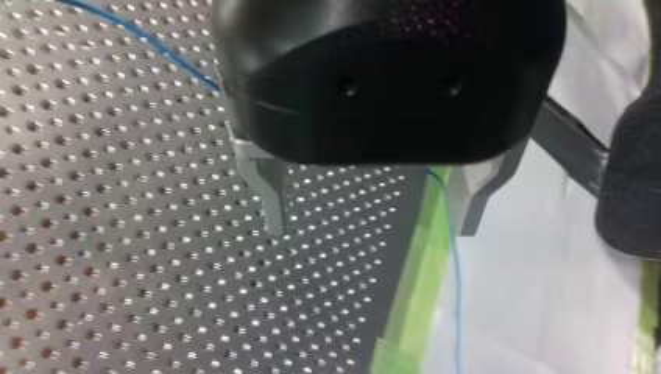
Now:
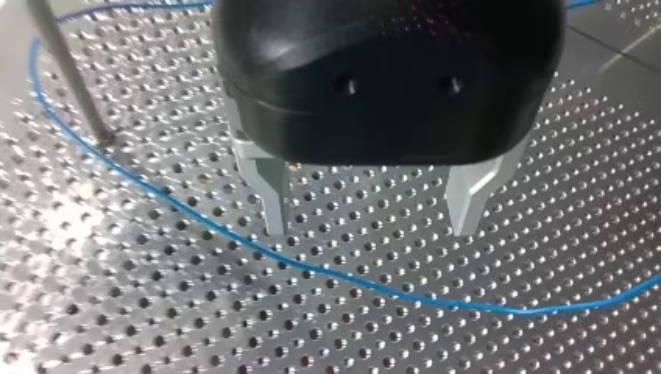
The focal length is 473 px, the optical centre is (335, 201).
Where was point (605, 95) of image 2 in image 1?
out of view
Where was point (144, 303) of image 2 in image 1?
out of view
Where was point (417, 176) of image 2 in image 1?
out of view
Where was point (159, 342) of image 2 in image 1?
out of view
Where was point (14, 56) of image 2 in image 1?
out of view
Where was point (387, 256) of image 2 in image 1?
out of view
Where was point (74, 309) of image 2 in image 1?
out of view
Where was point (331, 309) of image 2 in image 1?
out of view
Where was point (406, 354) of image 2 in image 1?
out of view
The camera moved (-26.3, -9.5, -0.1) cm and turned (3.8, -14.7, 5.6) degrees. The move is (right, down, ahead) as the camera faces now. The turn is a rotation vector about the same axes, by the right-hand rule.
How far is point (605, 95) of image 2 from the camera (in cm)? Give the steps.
Match in image 1: out of view, so can't triangulate
Estimated depth ≈ 49.7 cm
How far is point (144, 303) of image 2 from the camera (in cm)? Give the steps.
Match in image 1: out of view, so can't triangulate
Estimated depth ≈ 33.0 cm
